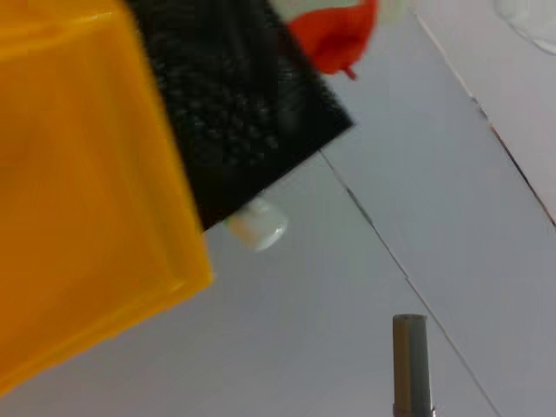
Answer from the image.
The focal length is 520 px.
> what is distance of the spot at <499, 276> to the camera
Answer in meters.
0.684
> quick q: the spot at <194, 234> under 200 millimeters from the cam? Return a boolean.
True
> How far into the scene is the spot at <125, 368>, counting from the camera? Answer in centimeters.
35.5
